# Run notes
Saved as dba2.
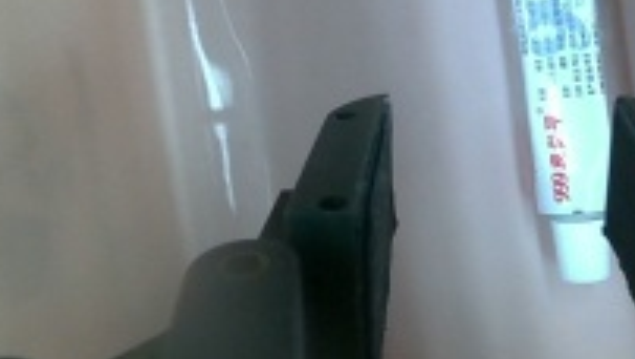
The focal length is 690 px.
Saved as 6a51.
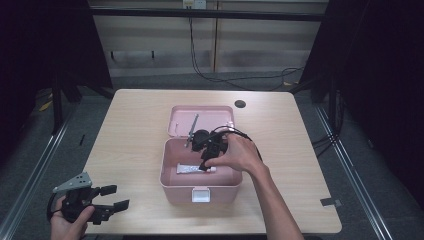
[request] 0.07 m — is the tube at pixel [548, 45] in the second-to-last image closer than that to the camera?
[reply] No.
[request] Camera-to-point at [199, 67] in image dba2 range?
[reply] ~0.196 m.
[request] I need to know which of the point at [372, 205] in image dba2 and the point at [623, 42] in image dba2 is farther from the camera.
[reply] The point at [623, 42] in image dba2.
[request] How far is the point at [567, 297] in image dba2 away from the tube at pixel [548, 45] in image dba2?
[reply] ~0.069 m.
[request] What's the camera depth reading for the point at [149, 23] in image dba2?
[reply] ~0.196 m.
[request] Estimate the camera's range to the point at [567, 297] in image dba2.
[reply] ~0.182 m.
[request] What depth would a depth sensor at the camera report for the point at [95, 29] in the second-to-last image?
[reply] ~0.203 m.
